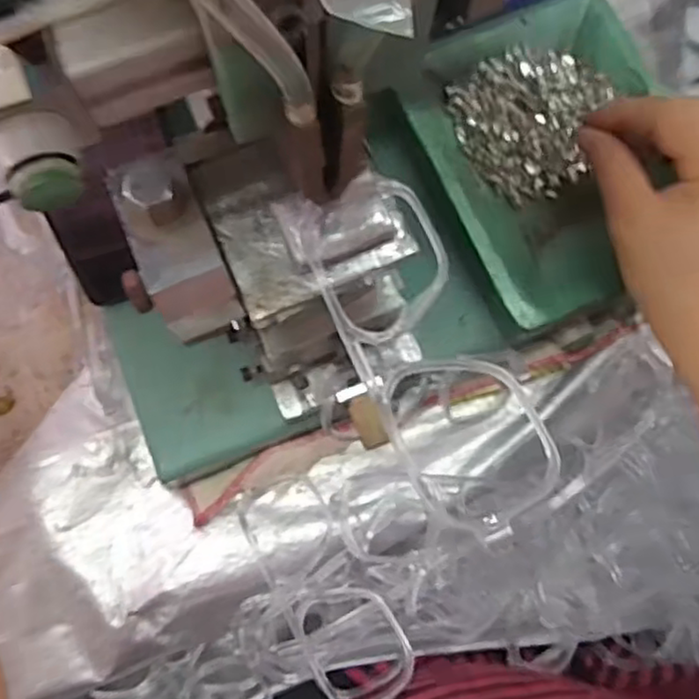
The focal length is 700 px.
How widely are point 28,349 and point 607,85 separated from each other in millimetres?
418

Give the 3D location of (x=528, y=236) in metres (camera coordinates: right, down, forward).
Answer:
(0.107, -0.070, 0.427)

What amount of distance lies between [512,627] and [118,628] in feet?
0.778

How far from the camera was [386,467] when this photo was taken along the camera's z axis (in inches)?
17.77

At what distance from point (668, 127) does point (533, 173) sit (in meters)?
0.103

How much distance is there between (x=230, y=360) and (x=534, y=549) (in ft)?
0.757

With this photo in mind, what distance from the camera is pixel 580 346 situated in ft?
1.502

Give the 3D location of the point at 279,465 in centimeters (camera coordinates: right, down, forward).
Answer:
(-4.4, 6.9, 43.3)

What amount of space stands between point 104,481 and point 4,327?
127 millimetres

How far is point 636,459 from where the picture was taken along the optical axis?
1.705 feet

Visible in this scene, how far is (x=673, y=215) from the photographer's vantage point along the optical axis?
337mm

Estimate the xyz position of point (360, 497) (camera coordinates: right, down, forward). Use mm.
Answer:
(6, 91, 449)

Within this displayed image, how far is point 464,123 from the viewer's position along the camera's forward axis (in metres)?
0.436

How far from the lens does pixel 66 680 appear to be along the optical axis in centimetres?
41.3

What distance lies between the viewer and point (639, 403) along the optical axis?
0.488 meters

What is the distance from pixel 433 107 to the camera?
43.5 centimetres

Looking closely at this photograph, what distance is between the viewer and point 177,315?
0.272 m

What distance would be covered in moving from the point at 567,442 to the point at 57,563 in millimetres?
320
